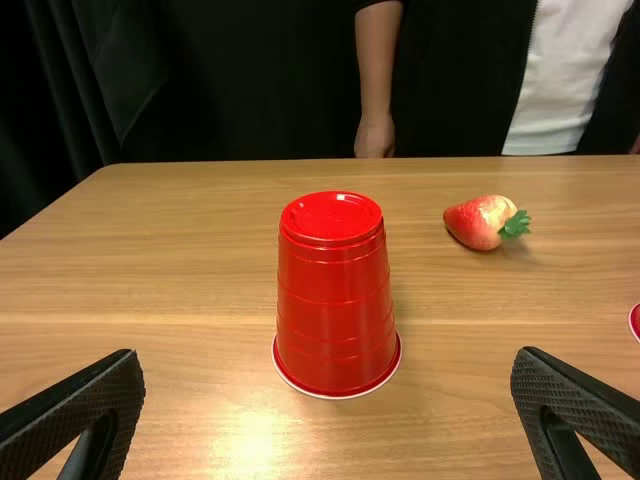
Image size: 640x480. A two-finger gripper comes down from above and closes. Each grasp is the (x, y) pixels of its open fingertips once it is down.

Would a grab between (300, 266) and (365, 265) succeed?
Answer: No

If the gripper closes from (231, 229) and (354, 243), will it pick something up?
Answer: No

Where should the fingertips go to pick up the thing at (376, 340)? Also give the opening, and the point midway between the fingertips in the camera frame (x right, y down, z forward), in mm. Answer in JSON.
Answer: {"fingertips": [[262, 267], [403, 262]], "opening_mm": 86, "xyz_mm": [6, 16, 240]}

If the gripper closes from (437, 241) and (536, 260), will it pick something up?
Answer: No

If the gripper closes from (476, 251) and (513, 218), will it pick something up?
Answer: Yes

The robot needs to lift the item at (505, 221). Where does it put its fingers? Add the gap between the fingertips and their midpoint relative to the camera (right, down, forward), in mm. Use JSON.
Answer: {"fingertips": [[441, 221], [531, 232]], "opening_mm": 86, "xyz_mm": [162, -12, 392]}

